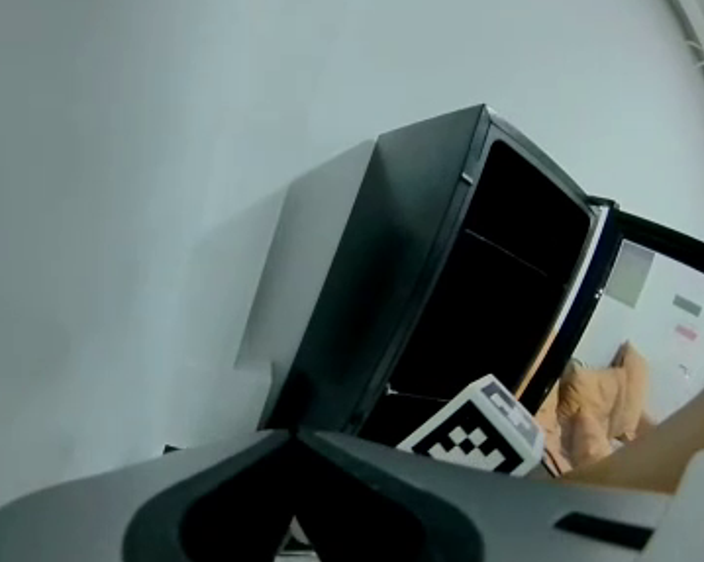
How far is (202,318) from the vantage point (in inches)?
24.15

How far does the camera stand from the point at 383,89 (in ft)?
2.167

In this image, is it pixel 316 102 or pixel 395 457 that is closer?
pixel 395 457

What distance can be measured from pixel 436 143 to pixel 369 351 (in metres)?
0.361

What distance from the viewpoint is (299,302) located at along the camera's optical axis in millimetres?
762

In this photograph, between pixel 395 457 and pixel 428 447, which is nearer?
pixel 395 457

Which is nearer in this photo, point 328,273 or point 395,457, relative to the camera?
point 395,457

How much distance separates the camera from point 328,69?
600 mm

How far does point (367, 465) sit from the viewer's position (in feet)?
0.258

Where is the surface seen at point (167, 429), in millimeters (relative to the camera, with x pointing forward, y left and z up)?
(661, 495, -423)

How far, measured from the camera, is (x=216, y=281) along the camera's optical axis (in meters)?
0.602

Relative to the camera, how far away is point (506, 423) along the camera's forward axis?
167 mm

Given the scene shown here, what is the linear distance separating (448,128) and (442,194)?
121 millimetres

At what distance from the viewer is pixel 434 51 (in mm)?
670

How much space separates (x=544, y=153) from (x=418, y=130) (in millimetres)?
222

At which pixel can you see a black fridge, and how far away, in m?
(408, 281), 0.452 m

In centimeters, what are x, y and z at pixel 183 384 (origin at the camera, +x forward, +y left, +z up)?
(64.1, 41.8, -26.8)

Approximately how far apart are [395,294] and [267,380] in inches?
17.24
